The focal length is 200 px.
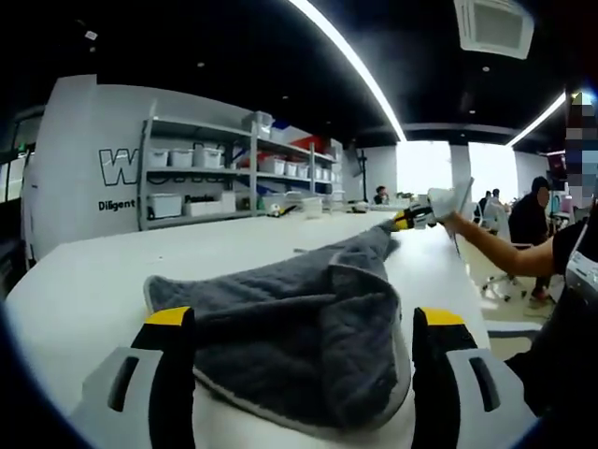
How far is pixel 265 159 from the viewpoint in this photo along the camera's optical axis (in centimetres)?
325.5

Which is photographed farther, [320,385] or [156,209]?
[156,209]

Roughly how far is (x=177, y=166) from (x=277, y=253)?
2.095 metres

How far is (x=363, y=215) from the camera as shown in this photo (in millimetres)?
1409

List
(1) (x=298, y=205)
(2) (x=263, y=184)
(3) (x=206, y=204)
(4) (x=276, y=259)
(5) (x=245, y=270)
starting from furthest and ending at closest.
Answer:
(2) (x=263, y=184) → (3) (x=206, y=204) → (1) (x=298, y=205) → (4) (x=276, y=259) → (5) (x=245, y=270)

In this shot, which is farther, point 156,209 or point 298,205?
point 156,209

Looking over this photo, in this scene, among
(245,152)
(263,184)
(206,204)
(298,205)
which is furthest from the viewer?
(263,184)

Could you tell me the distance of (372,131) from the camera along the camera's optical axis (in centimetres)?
476.0

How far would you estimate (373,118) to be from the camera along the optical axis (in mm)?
3986

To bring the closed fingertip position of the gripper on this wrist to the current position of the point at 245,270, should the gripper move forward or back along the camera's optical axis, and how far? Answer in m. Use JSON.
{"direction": "forward", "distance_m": 0.208}

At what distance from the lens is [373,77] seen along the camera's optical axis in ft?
6.863

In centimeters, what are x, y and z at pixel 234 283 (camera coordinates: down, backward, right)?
(8.6, -26.5, -9.8)

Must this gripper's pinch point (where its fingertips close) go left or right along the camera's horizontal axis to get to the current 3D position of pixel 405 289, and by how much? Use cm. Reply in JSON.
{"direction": "right", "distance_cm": 15.3}

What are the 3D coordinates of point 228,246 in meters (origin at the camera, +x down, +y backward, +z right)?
(0.064, -0.529, -0.209)

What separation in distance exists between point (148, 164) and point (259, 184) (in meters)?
2.197

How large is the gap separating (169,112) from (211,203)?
5.083 feet

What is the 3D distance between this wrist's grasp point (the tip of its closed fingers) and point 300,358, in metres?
0.057

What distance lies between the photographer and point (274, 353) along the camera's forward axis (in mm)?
135

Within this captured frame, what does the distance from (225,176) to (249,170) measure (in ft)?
1.843

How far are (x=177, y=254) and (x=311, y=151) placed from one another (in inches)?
145.93

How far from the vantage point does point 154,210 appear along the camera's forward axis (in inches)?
70.25

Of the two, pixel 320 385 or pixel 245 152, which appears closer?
pixel 320 385

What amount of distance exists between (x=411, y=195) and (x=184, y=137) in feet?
13.699

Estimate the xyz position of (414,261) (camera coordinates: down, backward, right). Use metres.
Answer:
(0.081, -0.374, 0.240)

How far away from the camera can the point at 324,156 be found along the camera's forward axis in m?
4.335

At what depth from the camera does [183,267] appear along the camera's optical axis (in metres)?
0.339

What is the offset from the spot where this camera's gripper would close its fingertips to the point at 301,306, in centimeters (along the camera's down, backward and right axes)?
(2.9, -5.5, 0.1)
